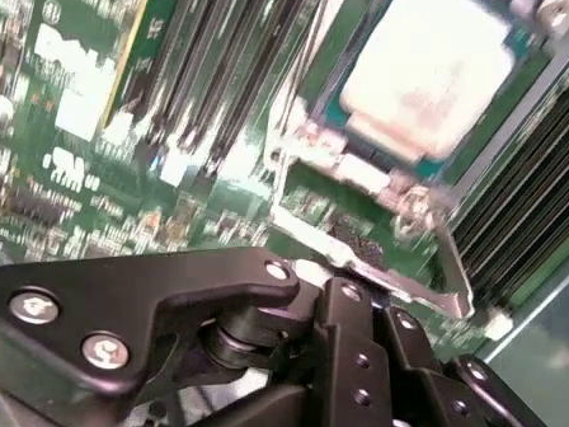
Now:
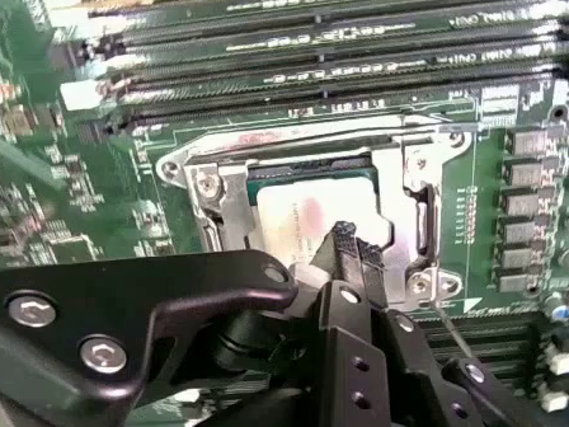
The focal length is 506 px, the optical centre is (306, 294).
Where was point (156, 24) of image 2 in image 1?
out of view
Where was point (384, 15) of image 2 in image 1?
out of view
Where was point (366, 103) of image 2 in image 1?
out of view
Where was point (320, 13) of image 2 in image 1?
out of view
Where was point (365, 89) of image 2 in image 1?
out of view
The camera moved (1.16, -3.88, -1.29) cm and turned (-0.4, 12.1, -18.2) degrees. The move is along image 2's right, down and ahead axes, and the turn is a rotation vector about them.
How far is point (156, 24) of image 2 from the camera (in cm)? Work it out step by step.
Same point in image 1: out of view, so can't triangulate
Depth by eye ≈ 14.6 cm
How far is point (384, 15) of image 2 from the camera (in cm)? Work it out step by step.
Same point in image 1: out of view, so can't triangulate
Depth by eye ≈ 14.3 cm
